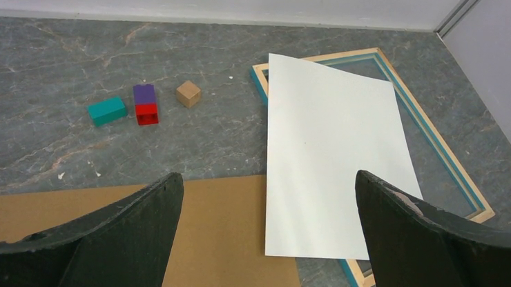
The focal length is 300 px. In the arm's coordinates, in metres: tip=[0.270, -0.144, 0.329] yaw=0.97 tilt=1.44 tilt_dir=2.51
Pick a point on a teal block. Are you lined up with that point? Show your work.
Teal block: at (109, 110)
Going straight down, the gripper lands at: (212, 271)
Offset right in the picture ≈ -0.182 m
Offset up in the picture ≈ 0.223 m
Picture right, in the arm's axes = (cos(yaw), sin(yaw)) = (cos(0.97), sin(0.97)) = (0.565, 0.825)
Picture up, in the arm's axes = (-sin(yaw), cos(yaw)) = (-0.825, 0.565)
Move = offset right × picture right + offset up × picture up = -0.182 × (0.565, 0.825) + 0.223 × (-0.825, 0.565) = (-0.287, -0.024) m
New position = tip + move = (0.270, -0.144) + (-0.287, -0.024) = (-0.017, -0.168) m
Distance to move = √((-0.287)² + (-0.024)²) = 0.288 m
Lined up (within 0.02 m)? 0.288 ≥ 0.02, so no
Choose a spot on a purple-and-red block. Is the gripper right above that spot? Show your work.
Purple-and-red block: at (143, 90)
Going straight down, the gripper lands at: (212, 271)
Offset right in the picture ≈ -0.138 m
Offset up in the picture ≈ 0.264 m
Picture right, in the arm's axes = (cos(yaw), sin(yaw)) = (cos(0.97), sin(0.97)) = (0.565, 0.825)
Picture up, in the arm's axes = (-sin(yaw), cos(yaw)) = (-0.825, 0.565)
Move = offset right × picture right + offset up × picture up = -0.138 × (0.565, 0.825) + 0.264 × (-0.825, 0.565) = (-0.296, 0.035) m
New position = tip + move = (0.270, -0.144) + (-0.296, 0.035) = (-0.026, -0.109) m
Distance to move = √((-0.296)² + 0.035²) = 0.298 m
Lined up (within 0.02 m)? 0.298 ≥ 0.02, so no
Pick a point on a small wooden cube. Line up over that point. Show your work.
Small wooden cube: at (188, 94)
Going straight down, the gripper lands at: (212, 271)
Offset right in the picture ≈ -0.068 m
Offset up in the picture ≈ 0.273 m
Picture right, in the arm's axes = (cos(yaw), sin(yaw)) = (cos(0.97), sin(0.97)) = (0.565, 0.825)
Picture up, in the arm's axes = (-sin(yaw), cos(yaw)) = (-0.825, 0.565)
Move = offset right × picture right + offset up × picture up = -0.068 × (0.565, 0.825) + 0.273 × (-0.825, 0.565) = (-0.264, 0.098) m
New position = tip + move = (0.270, -0.144) + (-0.264, 0.098) = (0.006, -0.046) m
Distance to move = √((-0.264)² + 0.098²) = 0.282 m
Lined up to begin with (within 0.02 m)? 0.282 ≥ 0.02, so no
